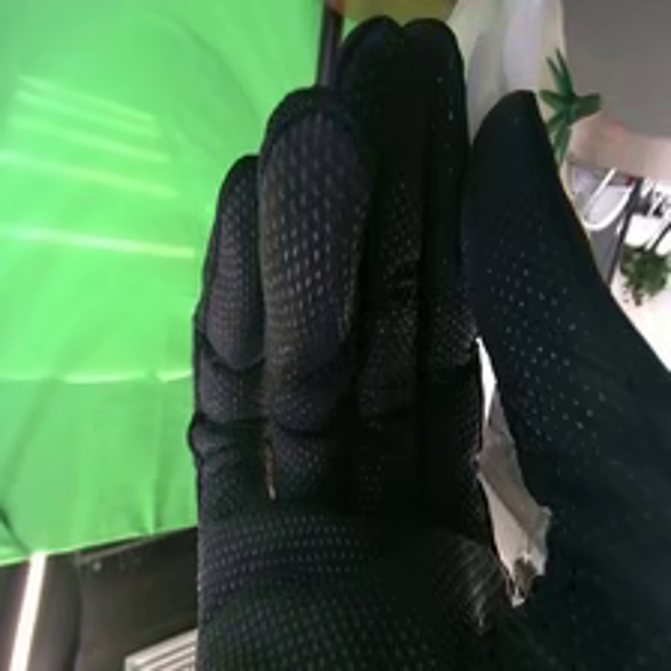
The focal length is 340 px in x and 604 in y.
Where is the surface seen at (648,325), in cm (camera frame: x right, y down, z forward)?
(305.4, -4.5, 330.4)

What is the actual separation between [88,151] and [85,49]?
0.14 m

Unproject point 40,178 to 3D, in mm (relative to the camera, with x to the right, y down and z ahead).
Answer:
(-728, -213, 819)

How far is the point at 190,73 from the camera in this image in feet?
3.11

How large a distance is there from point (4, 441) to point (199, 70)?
2.512 ft

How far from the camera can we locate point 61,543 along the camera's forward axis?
1.01m

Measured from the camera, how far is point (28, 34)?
76.8cm

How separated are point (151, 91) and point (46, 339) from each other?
18.32 inches

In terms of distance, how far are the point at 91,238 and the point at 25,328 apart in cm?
20.2

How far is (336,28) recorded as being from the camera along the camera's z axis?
12.59 inches

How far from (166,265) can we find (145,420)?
0.967 feet

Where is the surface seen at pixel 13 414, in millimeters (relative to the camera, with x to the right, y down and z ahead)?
(-862, 122, 891)

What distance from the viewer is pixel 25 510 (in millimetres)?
949

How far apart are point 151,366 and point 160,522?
0.34 m

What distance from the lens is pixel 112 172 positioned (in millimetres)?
893

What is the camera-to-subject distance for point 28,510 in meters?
0.95

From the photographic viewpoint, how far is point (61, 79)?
2.642 ft

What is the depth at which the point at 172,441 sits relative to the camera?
44.74 inches
